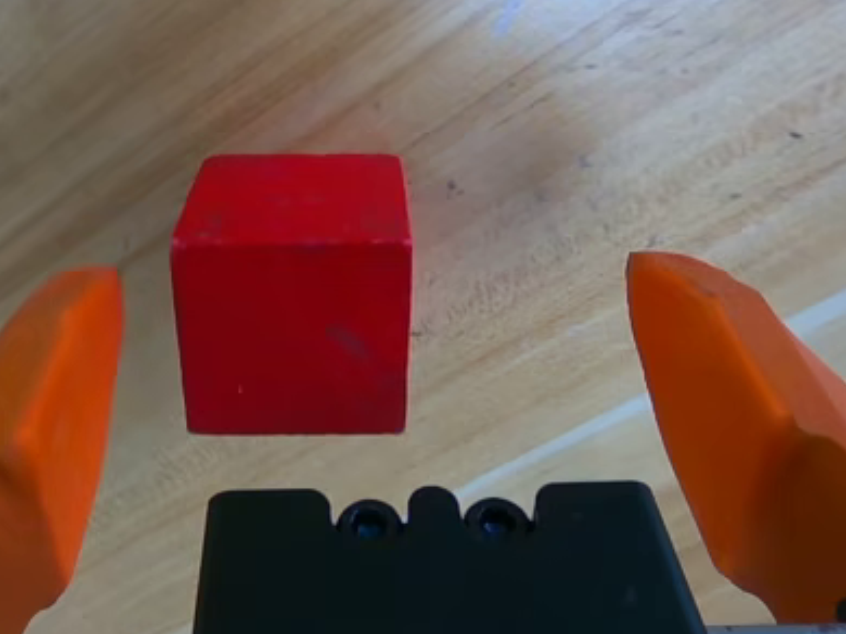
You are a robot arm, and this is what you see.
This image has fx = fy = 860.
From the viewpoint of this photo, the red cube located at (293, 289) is 0.141m away.
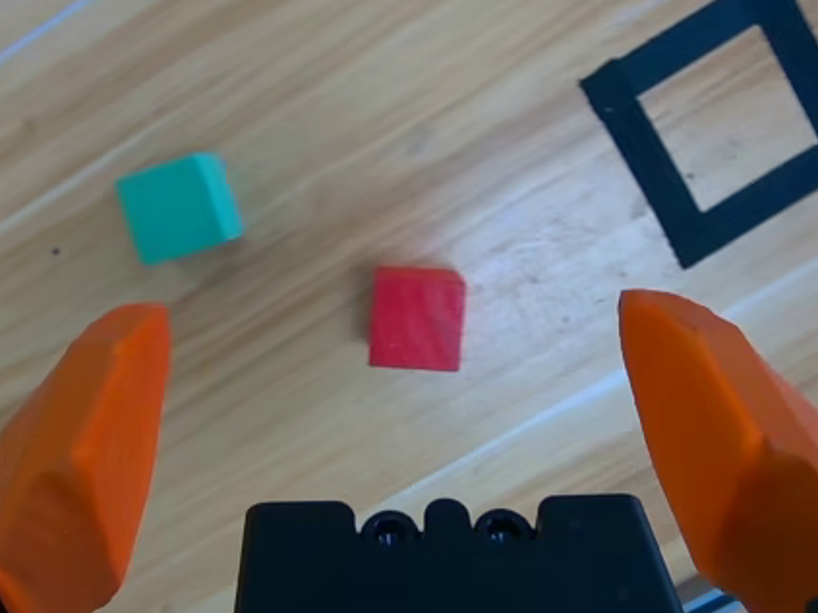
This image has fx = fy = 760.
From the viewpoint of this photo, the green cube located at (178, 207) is 0.326m away.
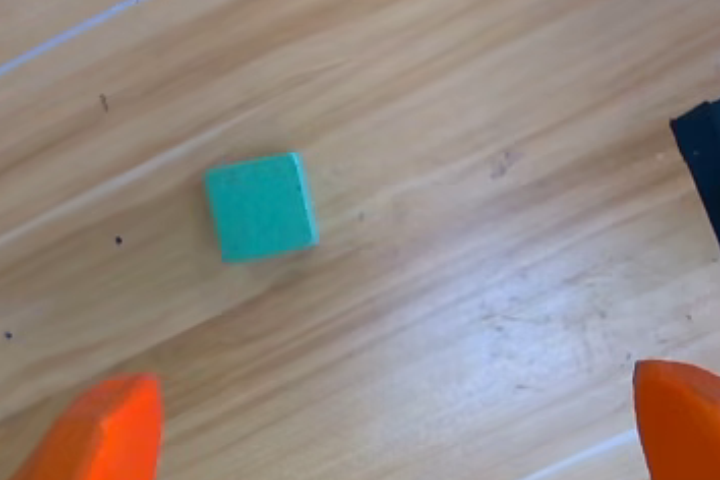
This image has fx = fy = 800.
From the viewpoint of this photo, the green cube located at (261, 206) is 0.333m away.
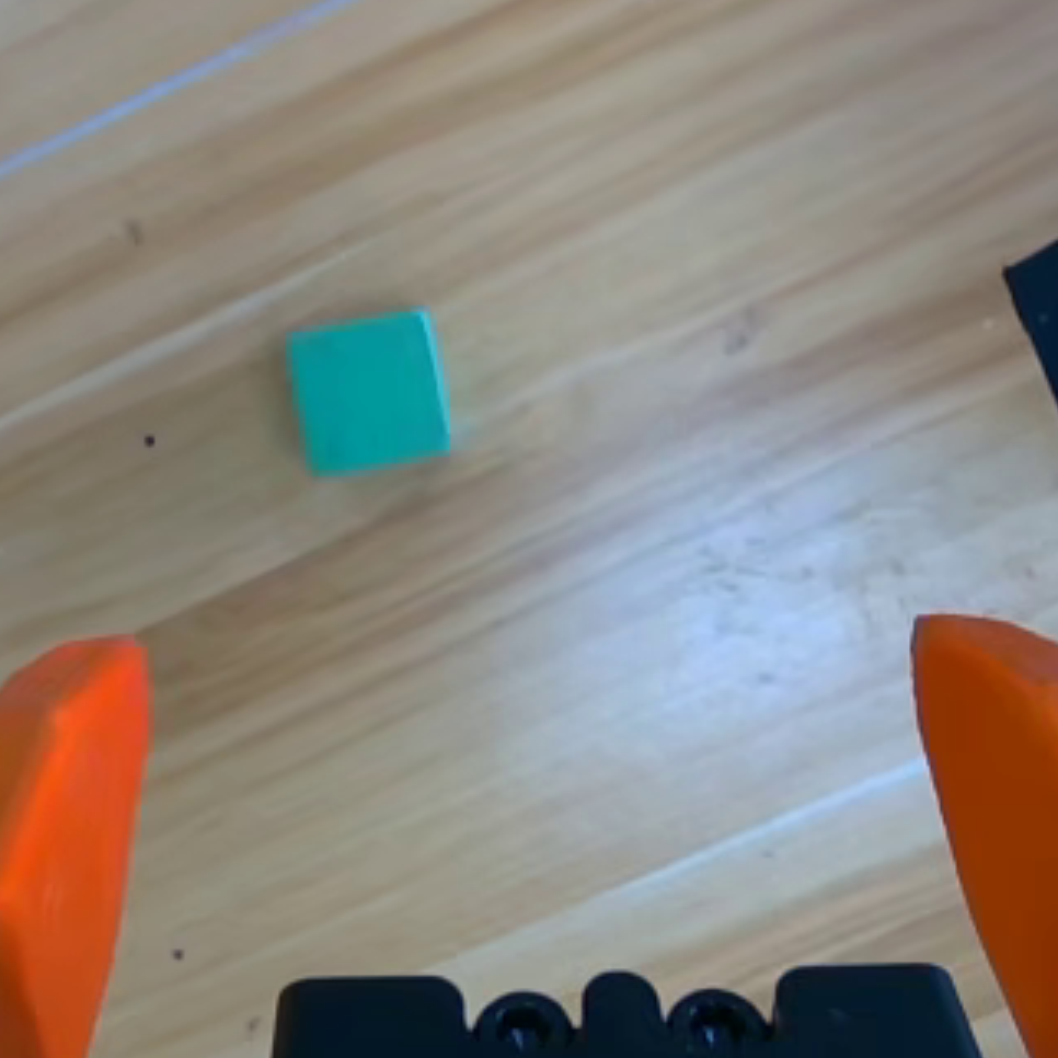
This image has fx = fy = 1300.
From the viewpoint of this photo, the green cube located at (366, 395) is 0.354m away.
